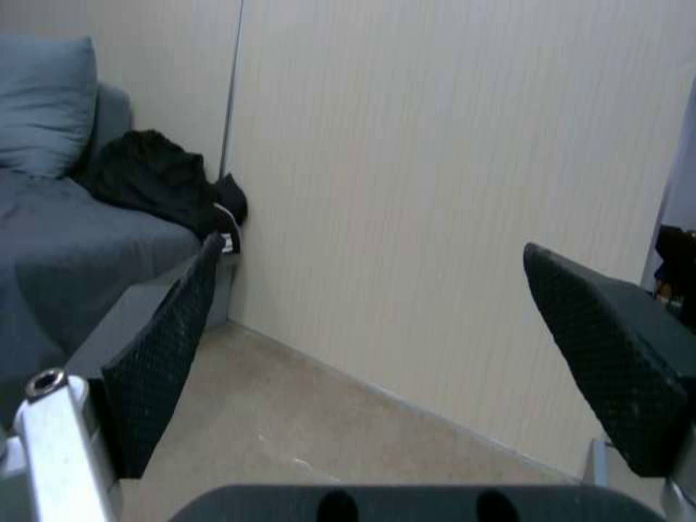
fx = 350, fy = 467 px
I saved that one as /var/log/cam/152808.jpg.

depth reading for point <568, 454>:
985 mm
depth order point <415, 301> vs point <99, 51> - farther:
point <99, 51>
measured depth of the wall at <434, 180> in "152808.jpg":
1043 mm
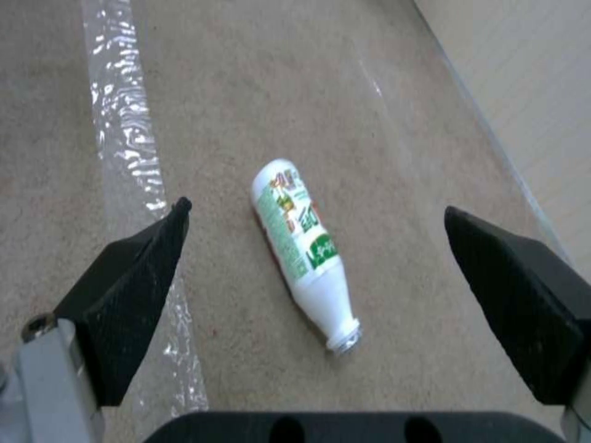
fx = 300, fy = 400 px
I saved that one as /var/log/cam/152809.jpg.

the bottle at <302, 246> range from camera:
268 mm
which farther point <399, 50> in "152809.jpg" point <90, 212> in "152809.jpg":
point <399, 50> in "152809.jpg"
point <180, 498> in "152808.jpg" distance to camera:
643 mm
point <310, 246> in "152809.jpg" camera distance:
269 mm
